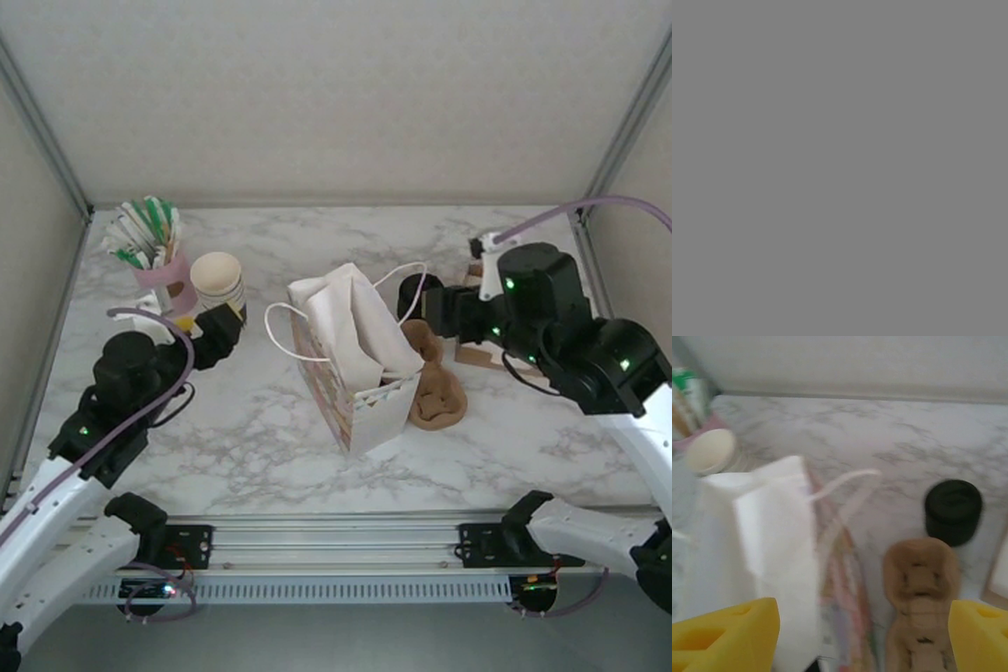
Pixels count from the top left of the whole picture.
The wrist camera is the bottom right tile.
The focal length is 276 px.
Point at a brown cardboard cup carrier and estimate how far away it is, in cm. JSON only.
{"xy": [920, 581], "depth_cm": 42.1}
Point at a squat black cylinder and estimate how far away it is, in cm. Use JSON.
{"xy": [953, 512], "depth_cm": 40.0}
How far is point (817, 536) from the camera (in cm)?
23.0
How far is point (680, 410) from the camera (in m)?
0.465
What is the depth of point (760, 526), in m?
0.286
